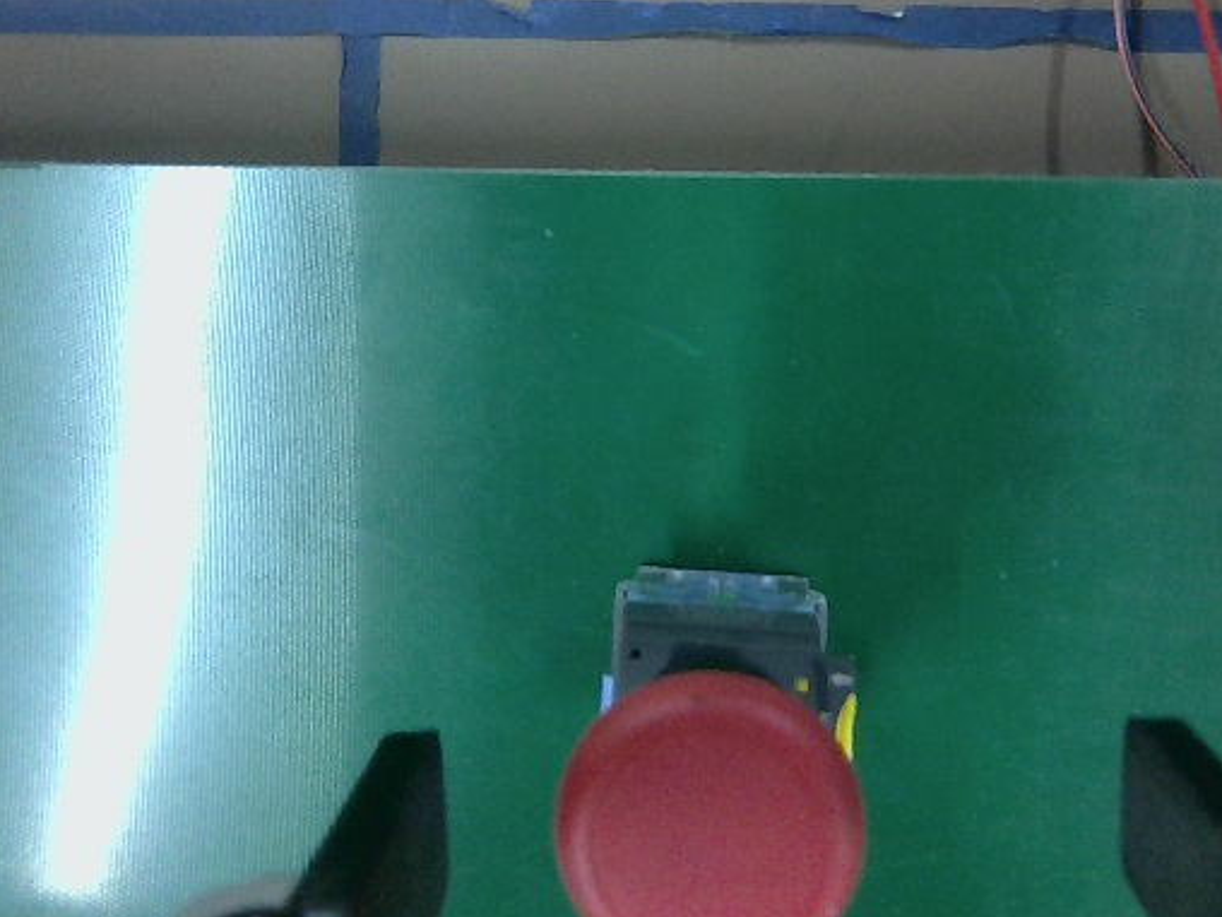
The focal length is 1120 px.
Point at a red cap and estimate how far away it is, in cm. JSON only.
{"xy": [713, 807], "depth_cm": 15.5}
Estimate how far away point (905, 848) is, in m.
0.21
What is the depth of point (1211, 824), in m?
0.12
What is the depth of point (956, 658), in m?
0.21
